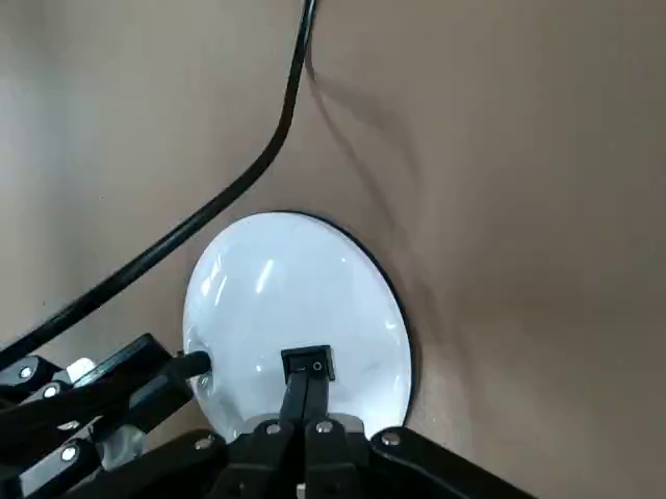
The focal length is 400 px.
Operator: Looking at this photo, is point (436, 317) farther from the camera than point (113, 218)?
a: Yes b: No
Robot: b
Operator: Say how far point (113, 218) is from point (408, 171).
a: 156 mm b: 226 mm
Robot: b
Operator: I'd like the distance from the camera to point (608, 417).
a: 304 mm b: 138 mm c: 63 mm d: 29 mm
Robot: b
Operator: Does point (163, 284) lie beyond 380 mm of the camera?
a: No b: Yes
Robot: a
Operator: Which is at a greater distance from the camera, point (408, 171) or point (623, 207)?
a: point (408, 171) b: point (623, 207)
Robot: a
